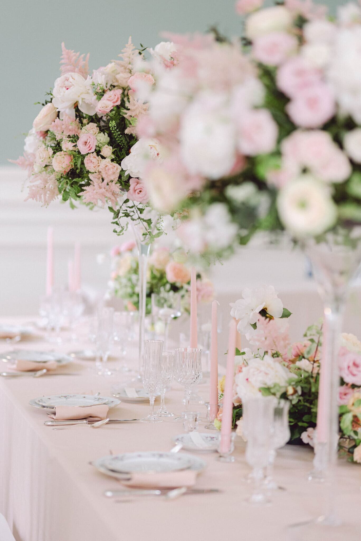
Q: Looking at this picture, how long is the silver knife @ <86, 422>?
A: around 0.24 meters
Q: Looking at this picture, how long is the silver charger plate @ <147, 463>?
A: around 0.24 meters
Q: Looking at this picture, how long is the crystal water goblet @ <258, 440>?
A: around 0.21 meters
Q: Looking at this picture, how long is the pink taper candle @ <229, 391>?
A: around 0.30 meters
